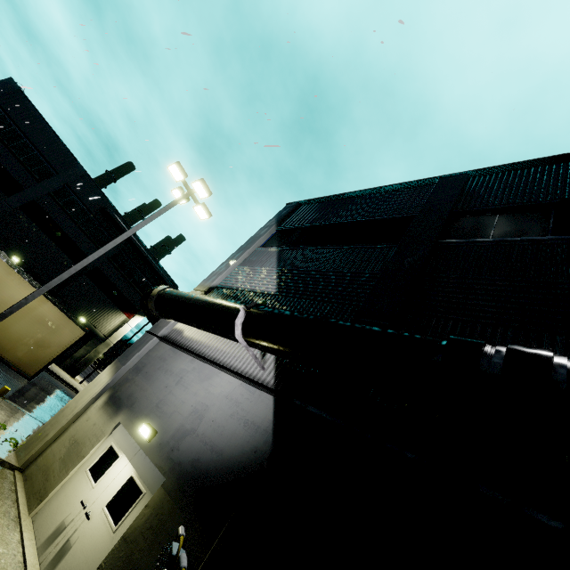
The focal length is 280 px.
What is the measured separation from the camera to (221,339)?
8.99m

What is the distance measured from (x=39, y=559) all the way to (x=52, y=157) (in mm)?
33855

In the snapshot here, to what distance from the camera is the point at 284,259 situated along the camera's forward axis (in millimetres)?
11492

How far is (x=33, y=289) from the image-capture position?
38.5 feet

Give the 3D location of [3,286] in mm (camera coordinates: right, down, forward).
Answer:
(-10980, 52, 11102)

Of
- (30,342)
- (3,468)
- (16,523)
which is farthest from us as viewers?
(30,342)

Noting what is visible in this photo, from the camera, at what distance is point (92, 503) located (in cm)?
633

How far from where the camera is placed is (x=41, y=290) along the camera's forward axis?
8.58 meters

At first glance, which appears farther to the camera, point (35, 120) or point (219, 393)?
point (35, 120)

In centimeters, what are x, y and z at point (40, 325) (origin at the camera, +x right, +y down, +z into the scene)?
(-1028, 170, 1198)

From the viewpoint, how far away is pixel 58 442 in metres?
8.45

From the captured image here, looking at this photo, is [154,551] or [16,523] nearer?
[154,551]

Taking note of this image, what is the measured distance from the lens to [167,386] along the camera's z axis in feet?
27.3

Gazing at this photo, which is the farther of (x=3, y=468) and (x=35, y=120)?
(x=35, y=120)

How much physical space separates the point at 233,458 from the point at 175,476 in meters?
1.35

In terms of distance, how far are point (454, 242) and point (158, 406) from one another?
932cm

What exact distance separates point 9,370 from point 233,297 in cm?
1602

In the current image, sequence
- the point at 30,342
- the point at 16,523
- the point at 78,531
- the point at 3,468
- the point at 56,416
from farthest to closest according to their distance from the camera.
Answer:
1. the point at 30,342
2. the point at 56,416
3. the point at 3,468
4. the point at 16,523
5. the point at 78,531

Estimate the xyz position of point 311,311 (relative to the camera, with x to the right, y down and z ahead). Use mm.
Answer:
(756, 756, 8195)

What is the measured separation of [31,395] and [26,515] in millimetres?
11853

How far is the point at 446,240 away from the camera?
26.6 ft

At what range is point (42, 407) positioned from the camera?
1525 cm

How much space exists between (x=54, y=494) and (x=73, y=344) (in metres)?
7.44
